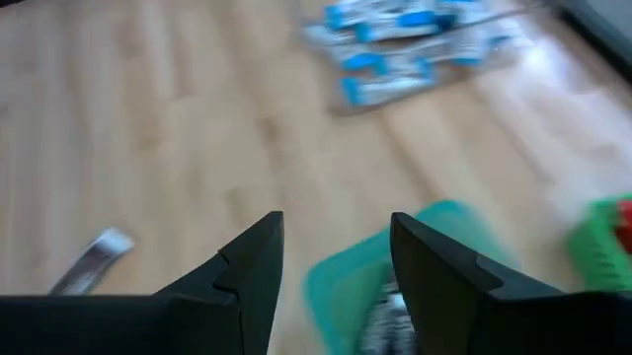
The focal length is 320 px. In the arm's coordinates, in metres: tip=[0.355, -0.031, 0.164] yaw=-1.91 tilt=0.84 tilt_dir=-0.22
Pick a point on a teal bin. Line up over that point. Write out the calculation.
Teal bin: at (348, 276)
Going straight down, the gripper lands at: (355, 292)
Error right in the picture ≈ -0.006 m
Error up in the picture ≈ 0.013 m
Picture right, in the arm's axes = (cos(yaw), sin(yaw)) = (cos(-1.91), sin(-1.91)) = (-0.333, -0.943)
Picture up, in the arm's axes = (-sin(yaw), cos(yaw)) = (0.943, -0.333)
Move = error right * picture right + error up * picture up = -0.006 * (-0.333, -0.943) + 0.013 * (0.943, -0.333) = (0.014, 0.001) m
Goal = tip + move = (0.355, -0.031) + (0.014, 0.001) = (0.369, -0.030) m
Distance to move = sqrt(0.014^2 + 0.001^2) = 0.014 m
Lined up to begin with (within 0.02 m)? 0.014 < 0.02, so yes
